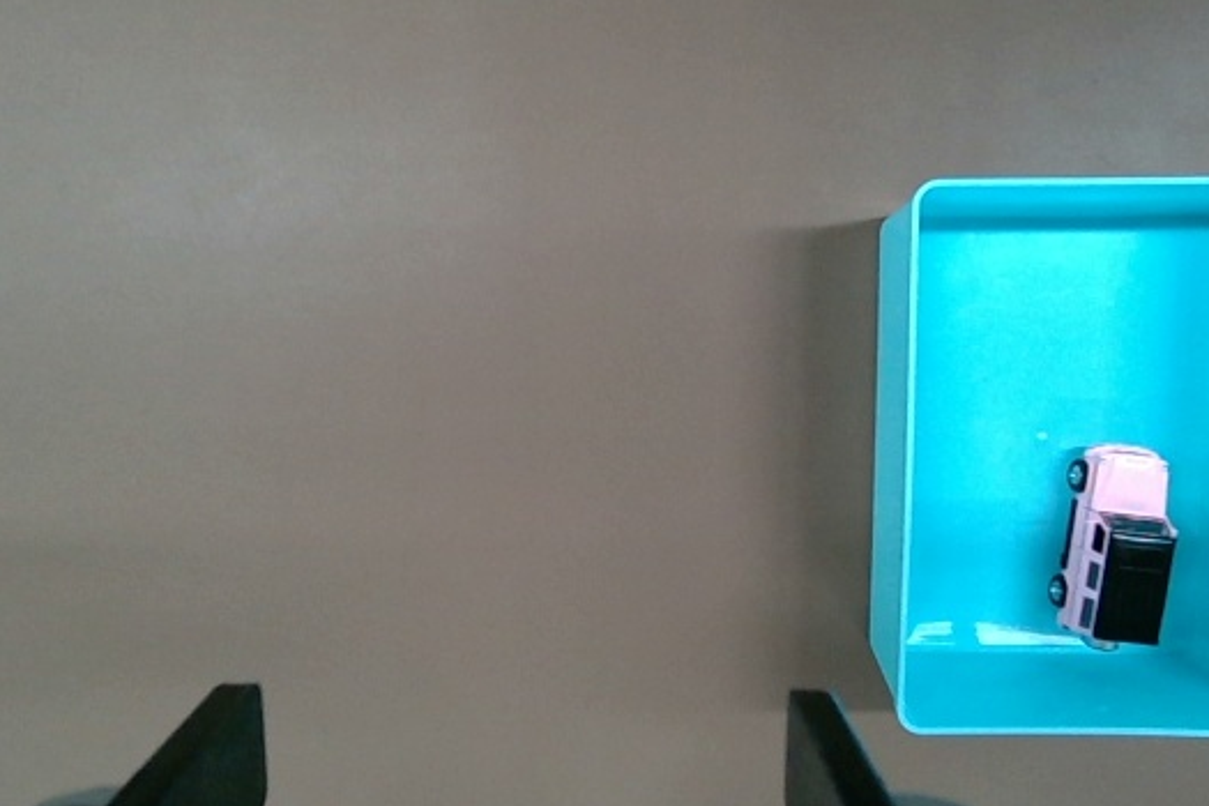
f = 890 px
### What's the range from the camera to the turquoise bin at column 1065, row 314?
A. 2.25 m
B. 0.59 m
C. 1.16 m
B.

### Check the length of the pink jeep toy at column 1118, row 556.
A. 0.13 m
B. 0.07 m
A.

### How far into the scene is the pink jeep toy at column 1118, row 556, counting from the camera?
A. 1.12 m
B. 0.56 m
B.

